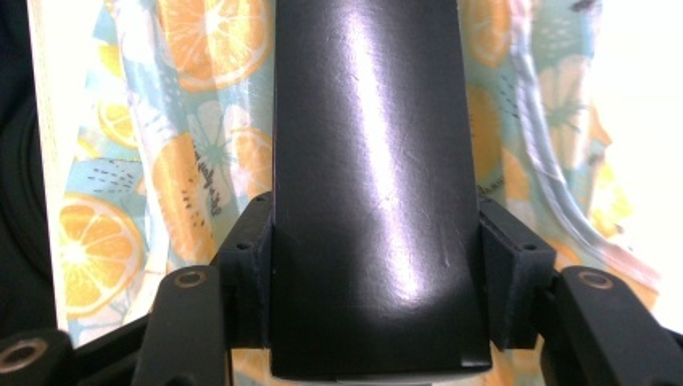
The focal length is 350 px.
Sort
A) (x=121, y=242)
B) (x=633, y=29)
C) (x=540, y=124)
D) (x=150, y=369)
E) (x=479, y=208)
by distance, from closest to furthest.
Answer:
(x=150, y=369) → (x=479, y=208) → (x=540, y=124) → (x=121, y=242) → (x=633, y=29)

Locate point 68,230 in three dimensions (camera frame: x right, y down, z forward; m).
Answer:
(-0.112, 0.016, 0.143)

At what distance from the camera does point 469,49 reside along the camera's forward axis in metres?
0.15

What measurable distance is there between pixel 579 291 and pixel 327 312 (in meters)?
0.05

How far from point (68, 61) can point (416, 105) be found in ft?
0.60

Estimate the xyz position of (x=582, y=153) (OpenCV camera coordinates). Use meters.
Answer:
(0.079, -0.013, 0.114)

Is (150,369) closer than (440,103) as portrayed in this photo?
Yes

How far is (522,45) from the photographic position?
119mm

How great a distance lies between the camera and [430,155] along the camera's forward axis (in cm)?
9.0

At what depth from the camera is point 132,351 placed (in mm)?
63

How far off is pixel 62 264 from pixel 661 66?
32.9 cm

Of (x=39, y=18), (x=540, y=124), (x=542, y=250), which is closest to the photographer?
(x=542, y=250)

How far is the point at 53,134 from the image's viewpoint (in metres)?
0.17

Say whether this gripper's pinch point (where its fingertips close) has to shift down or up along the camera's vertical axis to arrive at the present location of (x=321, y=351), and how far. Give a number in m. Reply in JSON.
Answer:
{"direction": "down", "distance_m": 0.029}

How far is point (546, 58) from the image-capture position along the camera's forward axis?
0.12 meters

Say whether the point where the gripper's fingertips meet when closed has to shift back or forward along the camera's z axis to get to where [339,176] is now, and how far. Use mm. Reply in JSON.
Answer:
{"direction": "back", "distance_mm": 25}

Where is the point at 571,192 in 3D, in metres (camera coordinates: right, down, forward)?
(0.074, 0.000, 0.112)

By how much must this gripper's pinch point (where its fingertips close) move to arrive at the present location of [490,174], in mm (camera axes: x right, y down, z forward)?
(51, -14, 28)

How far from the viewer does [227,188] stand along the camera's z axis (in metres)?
0.14

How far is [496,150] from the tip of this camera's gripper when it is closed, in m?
0.06

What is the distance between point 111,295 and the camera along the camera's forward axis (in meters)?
0.14

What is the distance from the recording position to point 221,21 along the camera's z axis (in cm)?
13.6

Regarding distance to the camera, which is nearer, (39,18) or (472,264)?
(472,264)

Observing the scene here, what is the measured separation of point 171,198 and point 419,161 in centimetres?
8.2

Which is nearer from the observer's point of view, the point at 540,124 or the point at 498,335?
the point at 498,335

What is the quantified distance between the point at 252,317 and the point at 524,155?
3.99 inches
